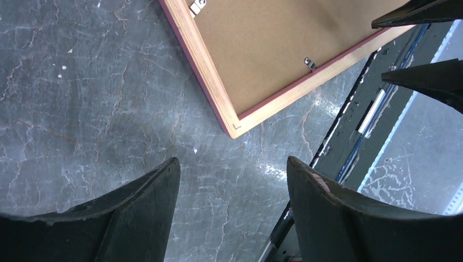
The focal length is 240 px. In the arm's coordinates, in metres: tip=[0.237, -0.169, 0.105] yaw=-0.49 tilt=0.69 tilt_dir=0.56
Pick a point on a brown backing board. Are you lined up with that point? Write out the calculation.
Brown backing board: pixel (261, 35)
Spot straight below the gripper: (194, 123)
Gap right in the picture: about 0.068 m
Gap up in the picture: about 0.084 m
Picture right, in the arm's axes = (cos(yaw), sin(yaw)) = (cos(-0.49), sin(-0.49)) = (0.882, -0.471)
Picture up, in the arm's axes = (-sin(yaw), cos(yaw)) = (0.471, 0.882)
Move = gap right * picture right + gap up * picture up = 0.068 * (0.882, -0.471) + 0.084 * (0.471, 0.882) = (0.100, 0.042) m
New position = tip + move = (0.237, -0.169) + (0.100, 0.042) = (0.337, -0.127) m
Length of the move = sqrt(0.100^2 + 0.042^2) = 0.108 m
Lined up (within 0.02 m)? 0.108 >= 0.02, so no
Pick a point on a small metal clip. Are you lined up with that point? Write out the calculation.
Small metal clip: pixel (309, 63)
Spot straight below the gripper: (194, 123)
Gap right in the picture: about 0.128 m
Gap up in the picture: about 0.057 m
Picture right, in the arm's axes = (cos(yaw), sin(yaw)) = (cos(-0.49), sin(-0.49)) = (0.882, -0.471)
Picture up, in the arm's axes = (-sin(yaw), cos(yaw)) = (0.471, 0.882)
Move = gap right * picture right + gap up * picture up = 0.128 * (0.882, -0.471) + 0.057 * (0.471, 0.882) = (0.140, -0.010) m
New position = tip + move = (0.237, -0.169) + (0.140, -0.010) = (0.377, -0.179) m
Length of the move = sqrt(0.140^2 + (-0.010)^2) = 0.140 m
Lined up (within 0.02 m)? 0.140 >= 0.02, so no
